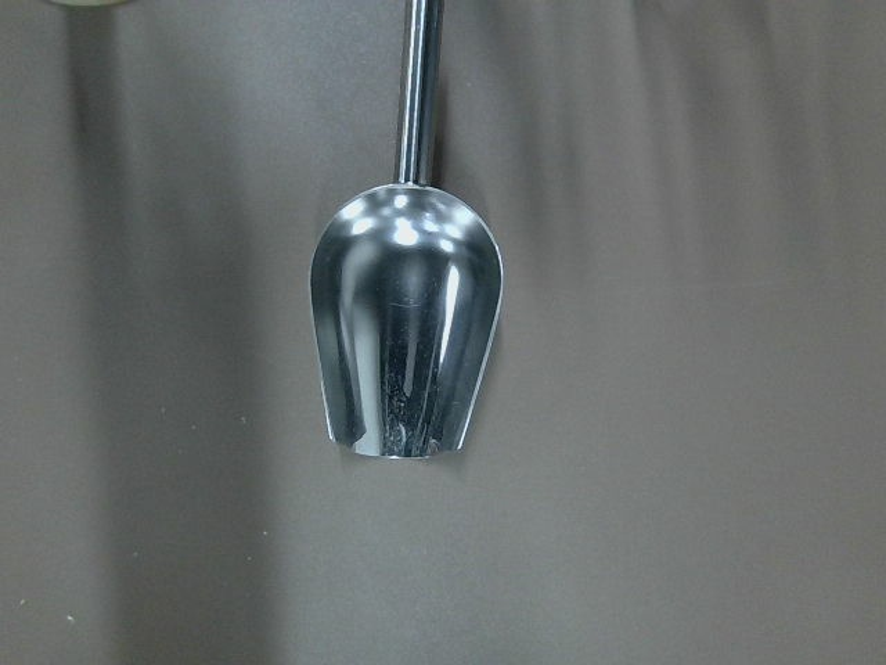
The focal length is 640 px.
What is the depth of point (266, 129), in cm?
35.3
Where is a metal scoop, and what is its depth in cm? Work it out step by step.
Position in the image: (407, 262)
Opposite edges: (406, 35), (406, 456)
Apparent size = 456 - 35 = 421 px
True size ≈ 21.4 cm
Distance = focal length × true size / apparent size = 640 × 21.4 / 421 = 32.5 cm
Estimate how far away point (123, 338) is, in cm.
34.7
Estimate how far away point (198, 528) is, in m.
0.35
